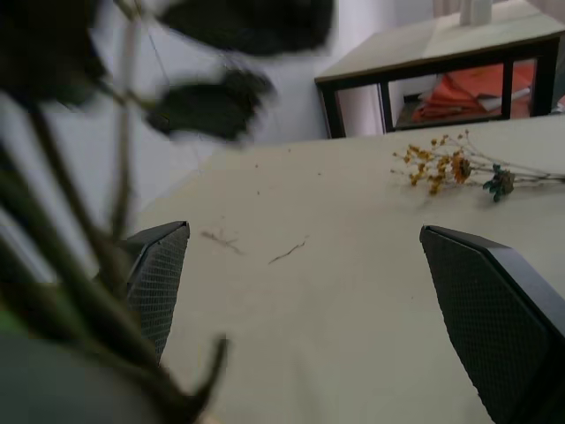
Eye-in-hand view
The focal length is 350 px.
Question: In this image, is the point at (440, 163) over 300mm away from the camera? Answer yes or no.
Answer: Yes

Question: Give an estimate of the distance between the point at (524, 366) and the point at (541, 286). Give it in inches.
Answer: The distance is about 0.6in.

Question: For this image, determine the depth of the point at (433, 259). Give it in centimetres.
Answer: Around 10.1cm.

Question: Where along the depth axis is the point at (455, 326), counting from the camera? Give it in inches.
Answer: Close to 3.4in.

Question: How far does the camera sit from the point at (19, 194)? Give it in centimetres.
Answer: Looks like 6.8cm.

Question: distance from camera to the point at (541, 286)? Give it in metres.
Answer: Its depth is about 0.067m.

